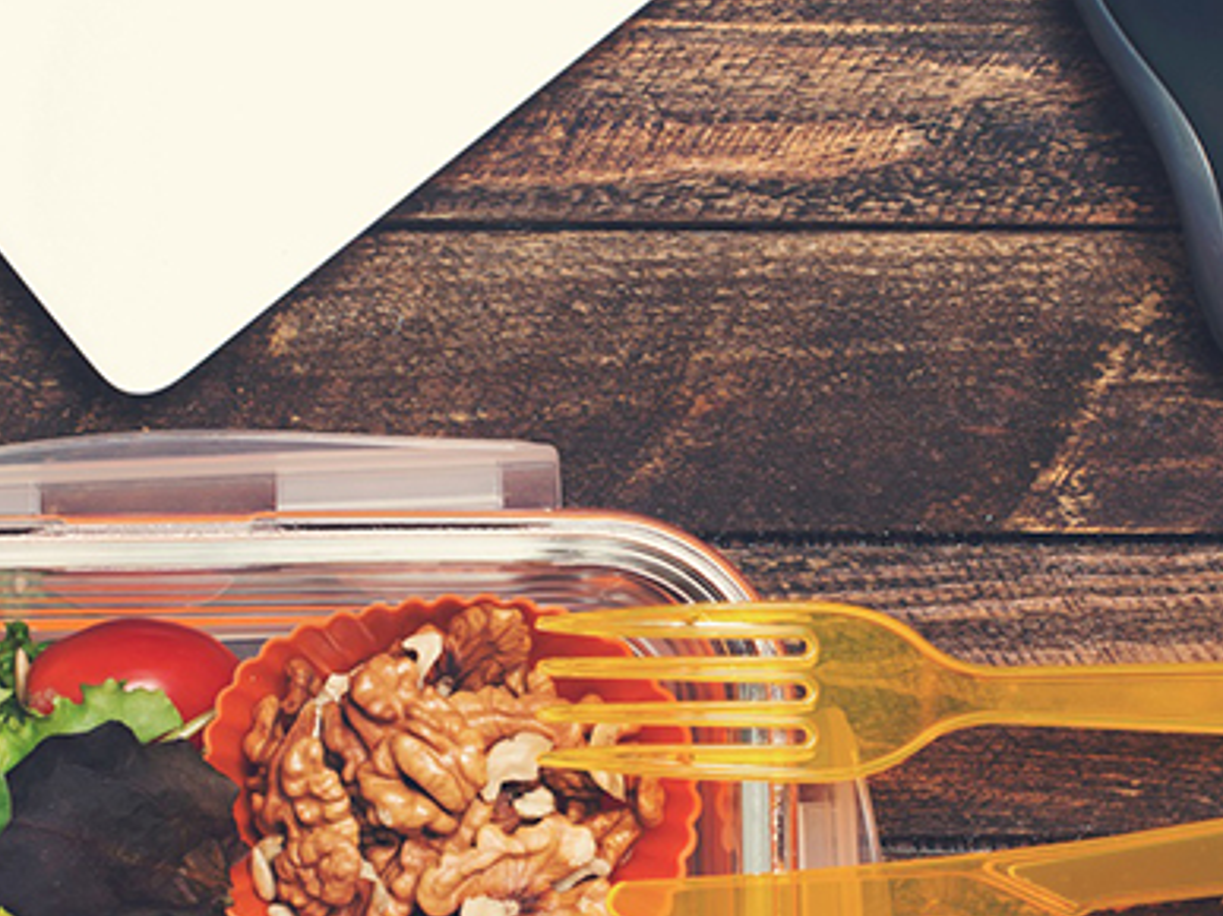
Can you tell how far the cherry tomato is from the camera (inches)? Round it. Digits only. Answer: 11
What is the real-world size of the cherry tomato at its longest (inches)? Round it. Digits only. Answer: 1
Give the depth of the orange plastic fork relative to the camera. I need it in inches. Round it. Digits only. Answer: 12
